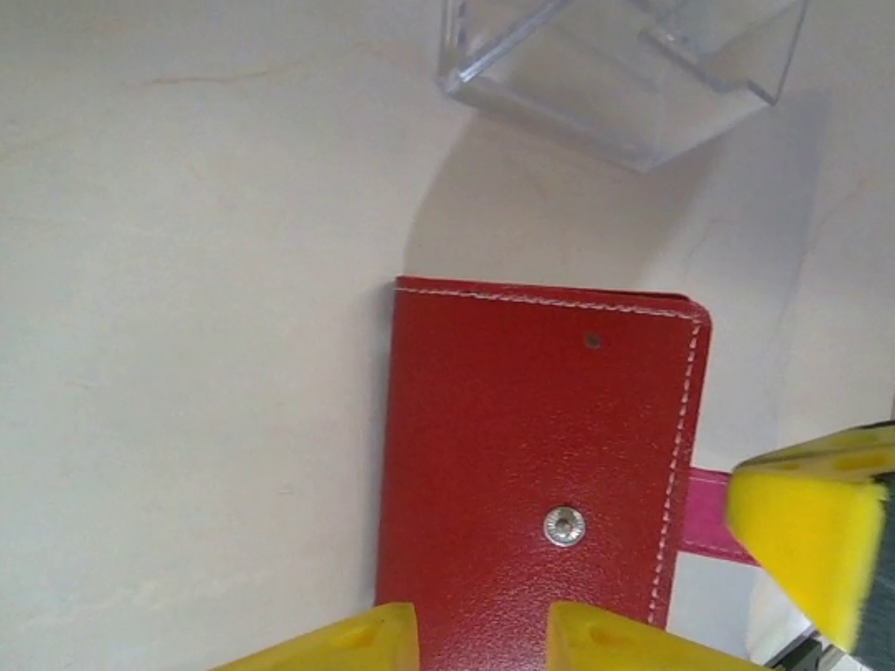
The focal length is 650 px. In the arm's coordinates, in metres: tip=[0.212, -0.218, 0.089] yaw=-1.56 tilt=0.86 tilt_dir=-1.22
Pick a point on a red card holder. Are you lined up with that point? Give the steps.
Red card holder: pixel (542, 398)
Where the gripper would land if lowered vertically: (235, 511)
Gap right in the image ~ 0.052 m
Gap up in the image ~ 0.022 m
Image right, in the arm's axes = (cos(yaw), sin(yaw)) = (cos(-1.56), sin(-1.56)) = (0.011, -1.000)
Image up, in the arm's axes = (-sin(yaw), cos(yaw)) = (1.000, 0.011)
Move = gap right * image right + gap up * image up = 0.052 * (0.011, -1.000) + 0.022 * (1.000, 0.011) = (0.023, -0.052) m
Target = tip + move = (0.212, -0.218) + (0.023, -0.052) = (0.235, -0.270) m
Distance to move = sqrt(0.023**2 + (-0.052)**2) = 0.057 m
Lined up (within 0.02 m)? 0.057 >= 0.02, so no
